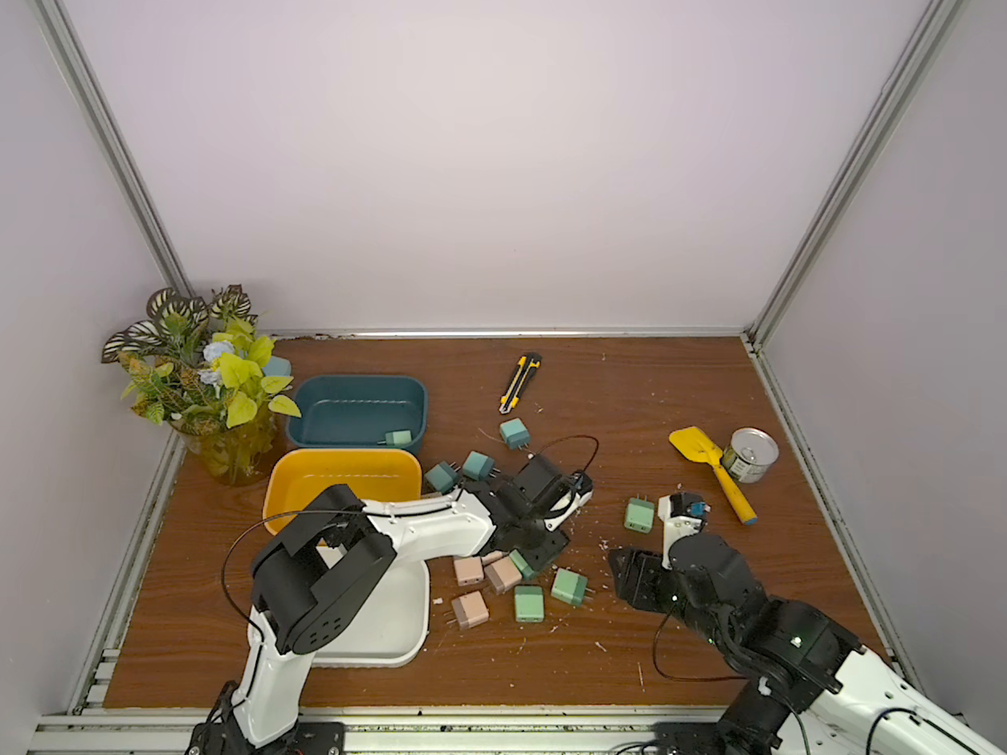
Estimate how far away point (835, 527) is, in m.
1.000
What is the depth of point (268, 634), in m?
0.537
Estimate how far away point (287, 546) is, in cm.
52.7
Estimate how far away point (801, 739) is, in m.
0.616
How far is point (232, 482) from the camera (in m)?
1.006
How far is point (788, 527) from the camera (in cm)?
96.0
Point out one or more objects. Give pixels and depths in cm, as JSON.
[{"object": "yellow black utility knife", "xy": [527, 363], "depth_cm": 115.9}, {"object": "yellow toy shovel", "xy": [688, 442], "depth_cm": 104.8}, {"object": "teal storage bin", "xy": [327, 410], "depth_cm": 110.0}, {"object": "teal plug", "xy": [515, 433], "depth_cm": 104.4}, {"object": "potted green plant", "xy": [199, 370], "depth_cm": 87.0}, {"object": "silver tin can", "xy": [751, 450], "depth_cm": 97.5}]
